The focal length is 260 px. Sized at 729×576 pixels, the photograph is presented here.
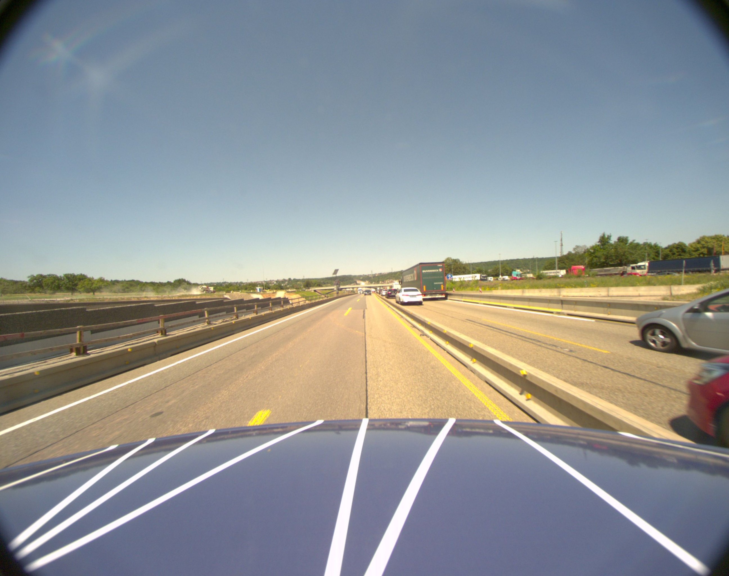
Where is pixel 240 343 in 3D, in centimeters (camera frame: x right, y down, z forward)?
(-427, 178, 872)

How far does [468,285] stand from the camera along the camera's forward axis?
53.8 metres

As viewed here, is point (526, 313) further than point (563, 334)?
Yes

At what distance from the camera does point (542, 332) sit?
8.47 m

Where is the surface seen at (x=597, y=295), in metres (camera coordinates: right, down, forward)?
(21.24, 0.46, 23.47)

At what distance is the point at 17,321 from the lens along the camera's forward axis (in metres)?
25.6

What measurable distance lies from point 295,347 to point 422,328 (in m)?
4.08

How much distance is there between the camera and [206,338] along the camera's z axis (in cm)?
844

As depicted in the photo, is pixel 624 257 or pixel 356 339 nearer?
pixel 356 339

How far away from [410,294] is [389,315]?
5.57 meters

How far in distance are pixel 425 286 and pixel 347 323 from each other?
14.8 meters

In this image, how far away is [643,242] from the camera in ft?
202

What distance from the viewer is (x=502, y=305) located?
16.7 m

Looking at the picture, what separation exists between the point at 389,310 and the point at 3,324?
37.2m

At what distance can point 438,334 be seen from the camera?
649 cm

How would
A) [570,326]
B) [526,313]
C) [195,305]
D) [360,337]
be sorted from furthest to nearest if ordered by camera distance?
[195,305]
[526,313]
[570,326]
[360,337]

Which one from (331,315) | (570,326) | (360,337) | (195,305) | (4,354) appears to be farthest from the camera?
(195,305)

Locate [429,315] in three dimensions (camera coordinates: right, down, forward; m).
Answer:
(3.49, 1.38, 14.06)

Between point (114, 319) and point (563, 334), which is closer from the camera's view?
point (563, 334)

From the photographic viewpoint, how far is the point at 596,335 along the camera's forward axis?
7.67 m

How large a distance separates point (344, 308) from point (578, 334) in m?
15.6

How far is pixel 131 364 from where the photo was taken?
5.73 meters

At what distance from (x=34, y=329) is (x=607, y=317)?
4706 centimetres
